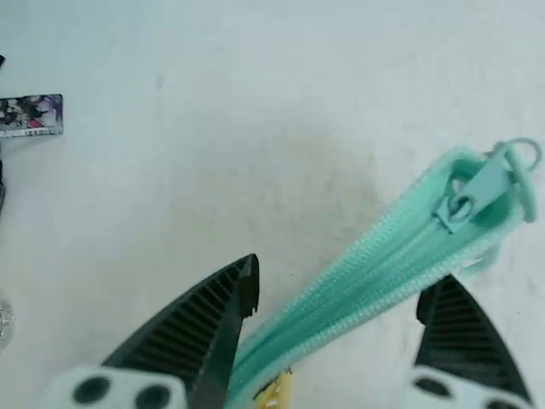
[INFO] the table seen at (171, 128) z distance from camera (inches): 15.5
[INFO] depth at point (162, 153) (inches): 15.5
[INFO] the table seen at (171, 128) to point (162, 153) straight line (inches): 1.1
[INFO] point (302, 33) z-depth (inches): 14.4
